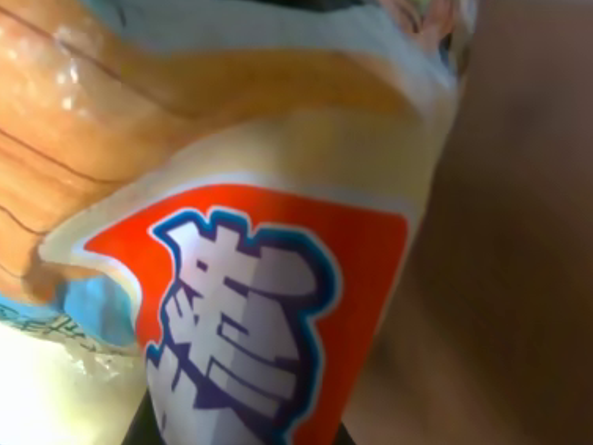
(1) How far is the spot at (502,357) from where the picture was taken? A rough figure will do.
Solution: 0.24 m.
(2) Given 0.6 m, is the spot at (516,91) nearer the camera than that? Write 1 for yes and 0 for no.
Solution: 1
(3) Say the depth of the spot at (540,38). A rough figure will do.
Solution: 0.27 m.
(4) Quick check: how far is the spot at (466,198) from the spot at (540,38)? A rough figure will do.
Solution: 0.09 m.
(5) Checking: how far is the spot at (582,21) from the spot at (480,131)? A rough figure will do.
Solution: 0.08 m.
(6) Checking: how far is the spot at (466,198) from my camera right now? A rough figure will do.
Solution: 0.25 m.
(7) The spot at (530,253) is how far from the camera? A rough figure will do.
Solution: 0.25 m.
(8) Report the depth value at the spot at (582,21). A rough figure will do.
Solution: 0.28 m.
